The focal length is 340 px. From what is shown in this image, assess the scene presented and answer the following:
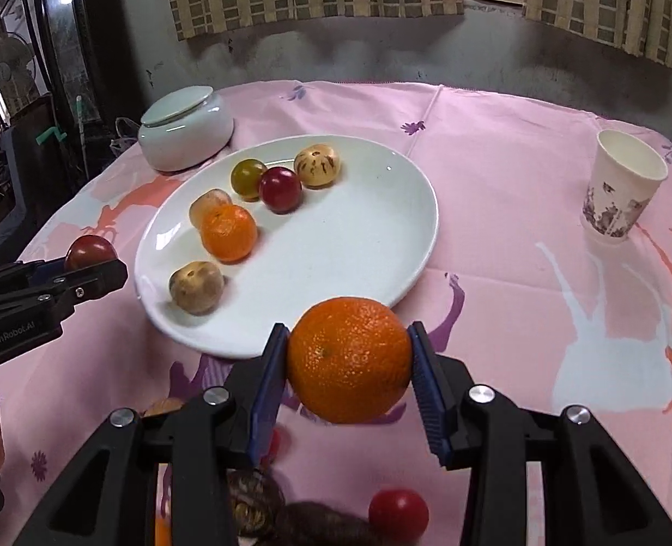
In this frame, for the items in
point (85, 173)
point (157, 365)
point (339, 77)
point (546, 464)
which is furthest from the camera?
point (85, 173)

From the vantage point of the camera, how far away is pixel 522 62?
66.7 centimetres

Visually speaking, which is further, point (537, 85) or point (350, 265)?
point (537, 85)

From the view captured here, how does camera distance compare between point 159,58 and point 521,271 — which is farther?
point 159,58

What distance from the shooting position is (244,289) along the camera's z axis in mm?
253

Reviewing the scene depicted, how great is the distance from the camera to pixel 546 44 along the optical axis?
1.946 feet

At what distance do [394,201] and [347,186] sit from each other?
0.055 m

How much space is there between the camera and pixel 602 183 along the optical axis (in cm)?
19.9

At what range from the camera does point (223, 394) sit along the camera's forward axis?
0.260 ft

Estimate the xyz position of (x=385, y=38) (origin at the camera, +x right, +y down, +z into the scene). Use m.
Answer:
(0.133, -0.658, 0.770)

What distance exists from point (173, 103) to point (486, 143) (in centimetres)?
39.6

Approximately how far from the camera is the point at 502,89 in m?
0.754

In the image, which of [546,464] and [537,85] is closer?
[546,464]

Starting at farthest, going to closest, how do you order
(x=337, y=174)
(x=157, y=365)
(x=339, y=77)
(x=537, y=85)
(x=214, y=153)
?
(x=339, y=77) → (x=537, y=85) → (x=214, y=153) → (x=337, y=174) → (x=157, y=365)

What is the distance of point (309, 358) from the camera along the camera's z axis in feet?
0.334

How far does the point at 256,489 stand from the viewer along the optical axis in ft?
0.470

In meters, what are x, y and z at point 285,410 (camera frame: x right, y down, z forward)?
(-0.031, 0.084, 0.192)

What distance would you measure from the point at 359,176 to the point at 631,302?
10.67 inches

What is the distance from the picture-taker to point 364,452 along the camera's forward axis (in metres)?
0.169

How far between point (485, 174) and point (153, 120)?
0.399 metres

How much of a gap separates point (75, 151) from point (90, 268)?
1.683m

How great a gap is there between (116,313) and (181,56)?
47.94 inches

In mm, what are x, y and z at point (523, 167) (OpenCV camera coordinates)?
(198, -109, 301)
